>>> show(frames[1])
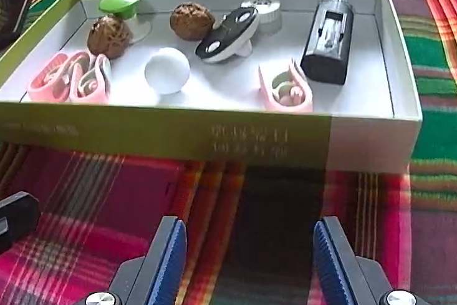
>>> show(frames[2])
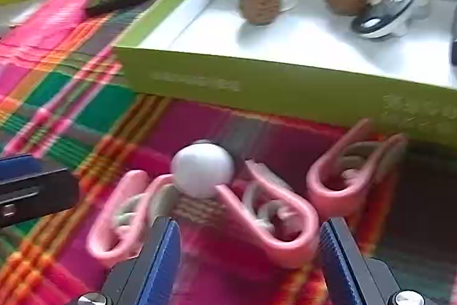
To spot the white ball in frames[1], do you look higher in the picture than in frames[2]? Yes
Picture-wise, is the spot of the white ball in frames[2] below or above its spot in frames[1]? Below
